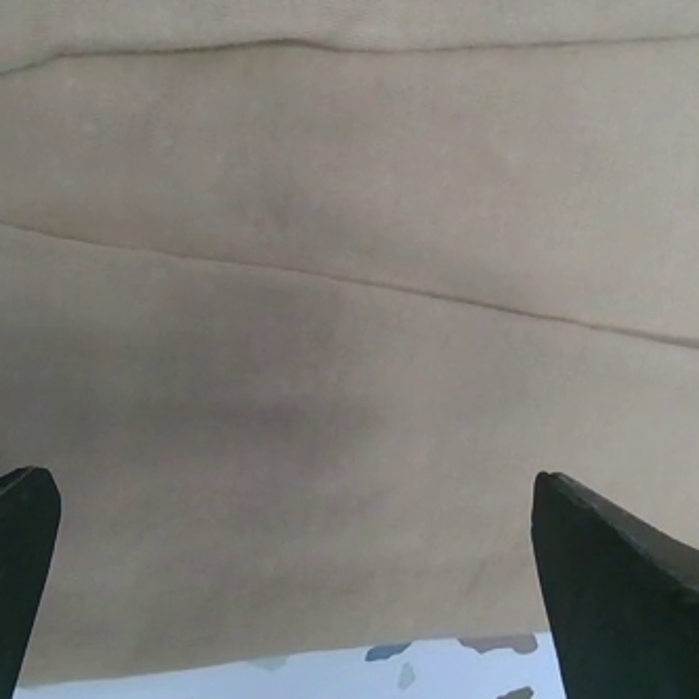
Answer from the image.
Along the approach direction, how far is the tan cloth at [326, 265] past the fingertips, in mm? -> 59 millimeters.
